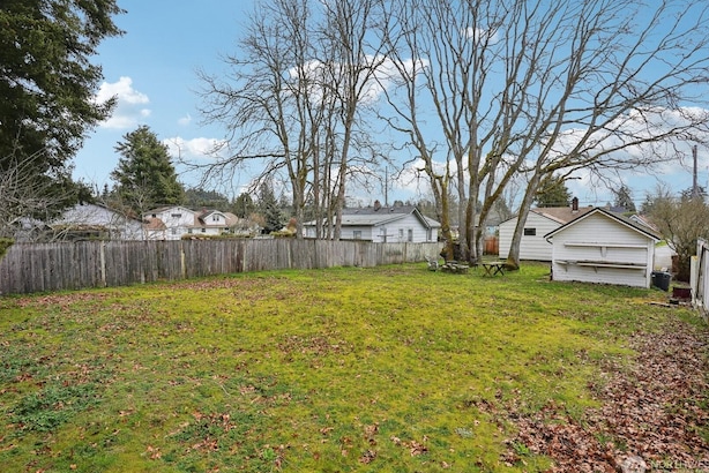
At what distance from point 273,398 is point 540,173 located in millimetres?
15968

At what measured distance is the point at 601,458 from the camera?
3.44 metres

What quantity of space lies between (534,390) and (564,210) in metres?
21.9

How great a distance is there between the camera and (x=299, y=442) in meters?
3.59

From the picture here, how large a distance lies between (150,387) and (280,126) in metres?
16.3

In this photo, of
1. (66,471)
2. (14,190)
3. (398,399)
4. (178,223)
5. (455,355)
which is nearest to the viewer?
(66,471)

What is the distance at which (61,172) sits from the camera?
503 inches

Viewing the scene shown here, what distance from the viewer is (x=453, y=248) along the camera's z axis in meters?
19.3

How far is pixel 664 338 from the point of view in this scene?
6851mm

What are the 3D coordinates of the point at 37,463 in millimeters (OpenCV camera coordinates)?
(-2579, 1846, 3112)

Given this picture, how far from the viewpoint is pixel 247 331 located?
688 centimetres

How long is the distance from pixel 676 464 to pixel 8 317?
33.5ft

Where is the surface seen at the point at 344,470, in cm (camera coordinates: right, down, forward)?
(-8, 201, 324)

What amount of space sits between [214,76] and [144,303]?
490 inches

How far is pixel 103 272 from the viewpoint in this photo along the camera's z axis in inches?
443

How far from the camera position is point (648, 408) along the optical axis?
4.28 m

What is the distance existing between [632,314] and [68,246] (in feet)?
47.8

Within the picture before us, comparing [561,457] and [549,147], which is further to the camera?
[549,147]

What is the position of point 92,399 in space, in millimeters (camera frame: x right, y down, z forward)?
(-2822, 1764, 4120)

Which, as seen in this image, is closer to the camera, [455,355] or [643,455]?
[643,455]

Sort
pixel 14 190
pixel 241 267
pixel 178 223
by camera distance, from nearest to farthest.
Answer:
pixel 14 190 < pixel 241 267 < pixel 178 223

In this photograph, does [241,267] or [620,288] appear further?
[241,267]

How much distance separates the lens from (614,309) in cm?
924
